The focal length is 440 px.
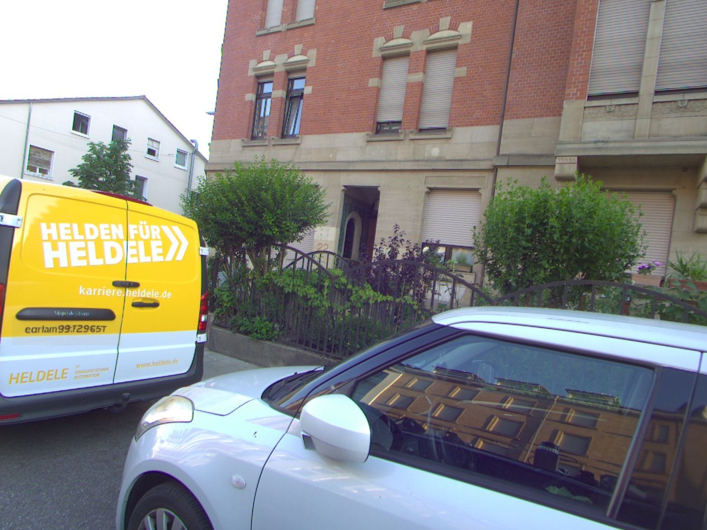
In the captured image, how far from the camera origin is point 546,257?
4445 mm

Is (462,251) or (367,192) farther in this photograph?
(367,192)

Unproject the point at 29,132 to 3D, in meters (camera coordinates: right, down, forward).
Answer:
(-19.59, -7.68, 26.44)

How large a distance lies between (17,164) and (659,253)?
1254 inches

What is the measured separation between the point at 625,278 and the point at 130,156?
34400 millimetres

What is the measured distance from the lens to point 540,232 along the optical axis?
451cm

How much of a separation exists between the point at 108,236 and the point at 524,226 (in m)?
3.82

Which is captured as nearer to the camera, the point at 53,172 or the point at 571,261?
the point at 571,261

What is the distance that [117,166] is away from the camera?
1036 inches

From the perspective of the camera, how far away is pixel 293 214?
19.6 ft

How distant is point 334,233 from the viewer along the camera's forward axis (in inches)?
508

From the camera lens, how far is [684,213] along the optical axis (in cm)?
852

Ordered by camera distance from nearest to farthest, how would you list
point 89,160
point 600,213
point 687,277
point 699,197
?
1. point 600,213
2. point 687,277
3. point 699,197
4. point 89,160

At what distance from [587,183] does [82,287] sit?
463 centimetres

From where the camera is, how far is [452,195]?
37.4 feet

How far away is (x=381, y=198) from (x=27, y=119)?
84.1 feet

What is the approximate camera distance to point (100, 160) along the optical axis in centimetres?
2597

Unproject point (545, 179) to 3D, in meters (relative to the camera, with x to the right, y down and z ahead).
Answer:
(1.92, -0.82, 4.40)

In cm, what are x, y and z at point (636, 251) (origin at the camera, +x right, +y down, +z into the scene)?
(282, -13, 438)

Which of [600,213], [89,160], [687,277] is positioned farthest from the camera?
[89,160]

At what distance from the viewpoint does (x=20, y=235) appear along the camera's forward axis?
2.75 meters

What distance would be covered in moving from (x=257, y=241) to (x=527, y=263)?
11.8ft

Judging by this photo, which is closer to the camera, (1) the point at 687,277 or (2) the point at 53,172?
(1) the point at 687,277
